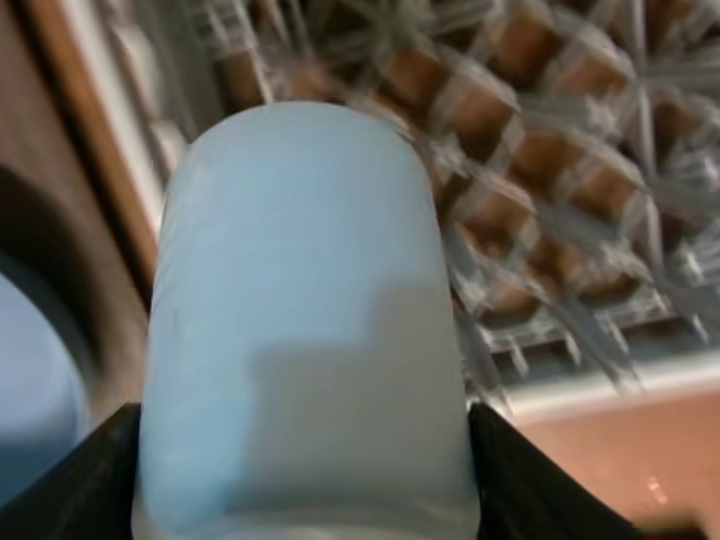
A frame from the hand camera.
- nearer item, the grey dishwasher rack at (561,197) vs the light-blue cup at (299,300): The light-blue cup
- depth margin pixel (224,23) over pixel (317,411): 15.7 cm
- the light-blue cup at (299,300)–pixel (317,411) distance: 1.8 cm
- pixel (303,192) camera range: 9.0 cm
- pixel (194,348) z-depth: 7.9 cm
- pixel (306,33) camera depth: 23.2 cm
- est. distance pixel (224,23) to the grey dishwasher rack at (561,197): 18.6 cm
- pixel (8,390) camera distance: 31.7 cm
